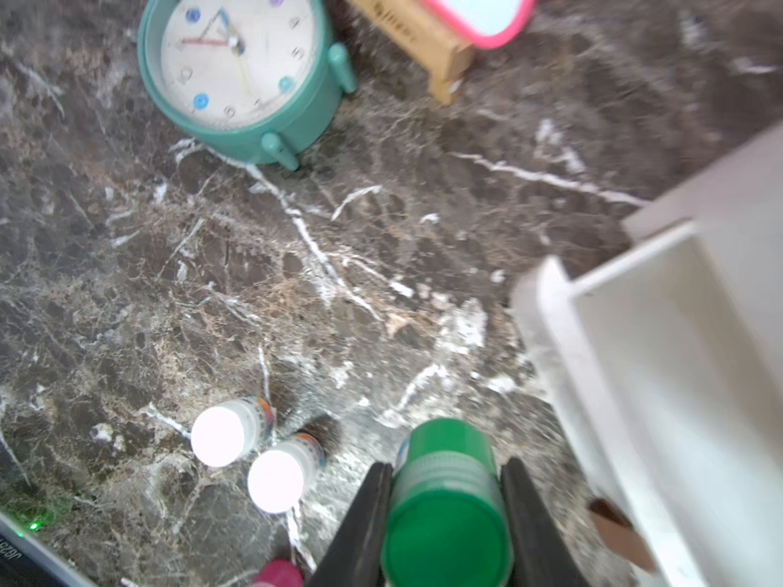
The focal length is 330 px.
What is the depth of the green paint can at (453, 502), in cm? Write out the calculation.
True size ≈ 2.6 cm
Endpoints: (390, 502), (503, 502)
Apparent size = 503 − 390 = 113 px
Depth = focal length × true size ÷ apparent size = 330 × 2.6 ÷ 113 = 7.6 cm
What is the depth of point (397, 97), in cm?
24.3
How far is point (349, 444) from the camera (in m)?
0.23
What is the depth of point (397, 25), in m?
0.19
